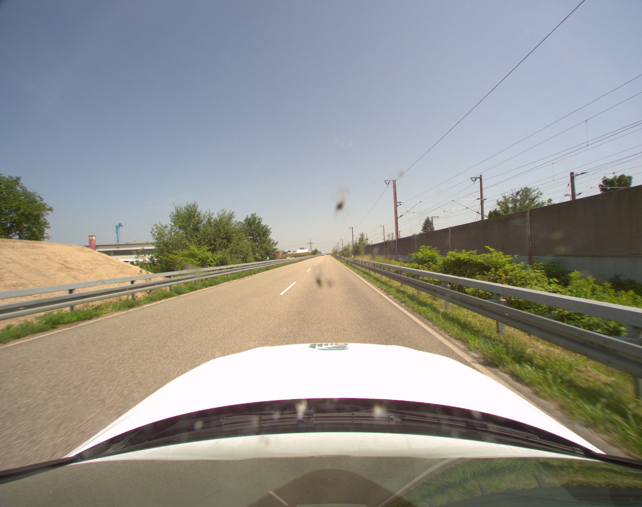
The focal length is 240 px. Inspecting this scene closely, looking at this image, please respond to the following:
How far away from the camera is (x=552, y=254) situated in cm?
1044

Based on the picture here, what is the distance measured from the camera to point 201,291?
1051 cm

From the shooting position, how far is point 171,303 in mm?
7900

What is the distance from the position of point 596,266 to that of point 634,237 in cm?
145

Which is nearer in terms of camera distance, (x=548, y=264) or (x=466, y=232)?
(x=548, y=264)

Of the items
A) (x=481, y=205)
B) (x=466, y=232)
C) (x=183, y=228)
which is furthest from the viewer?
(x=481, y=205)

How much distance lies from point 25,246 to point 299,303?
1173 centimetres

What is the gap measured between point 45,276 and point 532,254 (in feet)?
67.0

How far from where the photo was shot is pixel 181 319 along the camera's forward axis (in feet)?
19.1

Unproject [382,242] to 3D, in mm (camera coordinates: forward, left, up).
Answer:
(43739, -10311, 1765)

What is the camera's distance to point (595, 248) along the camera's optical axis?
29.1 ft

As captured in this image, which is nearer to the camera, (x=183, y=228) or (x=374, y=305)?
(x=374, y=305)

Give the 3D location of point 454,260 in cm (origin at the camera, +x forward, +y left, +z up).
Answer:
(1106, -594, -39)

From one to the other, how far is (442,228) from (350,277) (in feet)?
35.0

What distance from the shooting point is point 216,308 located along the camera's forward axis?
23.3 ft

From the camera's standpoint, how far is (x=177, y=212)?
21005mm

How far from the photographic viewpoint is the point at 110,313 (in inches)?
267

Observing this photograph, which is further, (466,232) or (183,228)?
(183,228)

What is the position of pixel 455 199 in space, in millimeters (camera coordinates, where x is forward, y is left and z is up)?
(34224, -18474, 7341)

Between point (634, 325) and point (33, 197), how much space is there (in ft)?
174

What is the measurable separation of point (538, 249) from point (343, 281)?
9352mm

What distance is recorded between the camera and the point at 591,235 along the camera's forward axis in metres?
8.98

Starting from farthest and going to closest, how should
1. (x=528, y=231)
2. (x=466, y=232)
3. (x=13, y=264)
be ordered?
(x=466, y=232) → (x=528, y=231) → (x=13, y=264)
